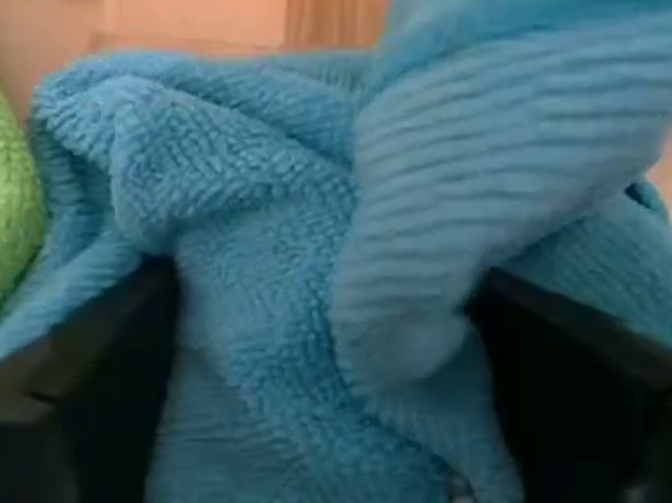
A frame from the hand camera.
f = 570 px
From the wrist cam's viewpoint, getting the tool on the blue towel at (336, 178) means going up.
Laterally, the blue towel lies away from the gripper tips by 0.003 m right.
